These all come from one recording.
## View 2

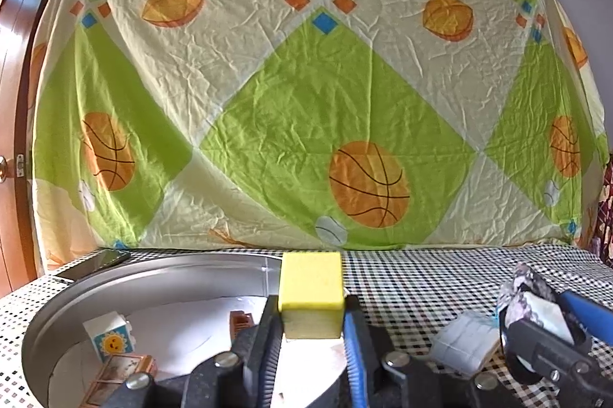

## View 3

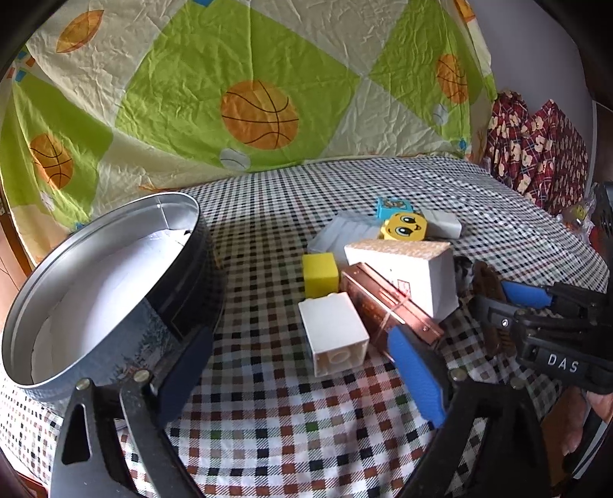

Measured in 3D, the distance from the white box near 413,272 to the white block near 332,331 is 5 cm.
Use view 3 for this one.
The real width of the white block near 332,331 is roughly 3 cm.
